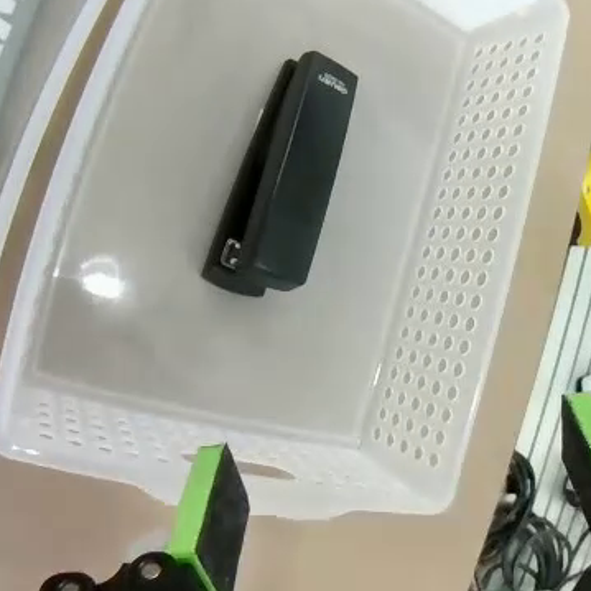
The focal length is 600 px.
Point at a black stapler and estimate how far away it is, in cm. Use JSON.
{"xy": [270, 228], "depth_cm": 24.6}
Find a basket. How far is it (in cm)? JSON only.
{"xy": [339, 384], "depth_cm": 32.7}
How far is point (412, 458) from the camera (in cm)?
30.0
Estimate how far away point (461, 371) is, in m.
0.299
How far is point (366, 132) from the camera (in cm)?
33.0
